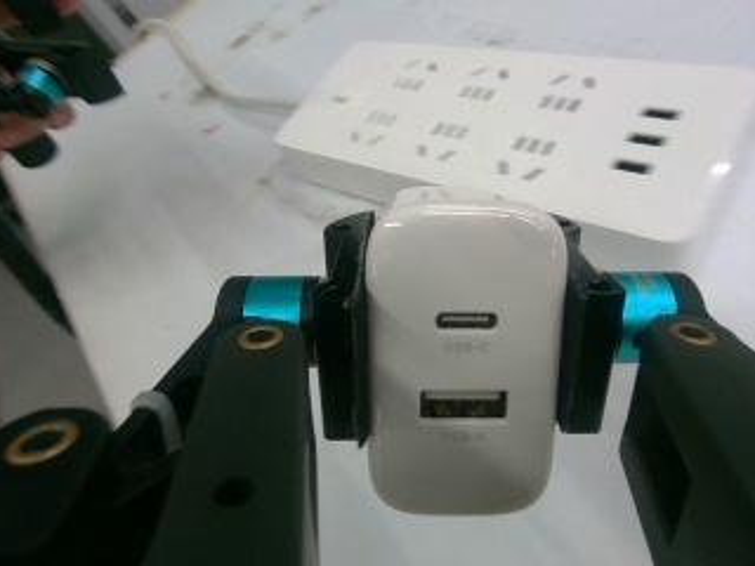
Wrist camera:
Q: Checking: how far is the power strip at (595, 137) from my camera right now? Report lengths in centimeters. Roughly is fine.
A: 20
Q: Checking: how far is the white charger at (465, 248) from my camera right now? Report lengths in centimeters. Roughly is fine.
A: 9
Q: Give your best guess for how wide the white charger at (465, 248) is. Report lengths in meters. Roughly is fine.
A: 0.03
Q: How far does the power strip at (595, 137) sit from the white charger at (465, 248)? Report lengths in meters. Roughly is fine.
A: 0.14
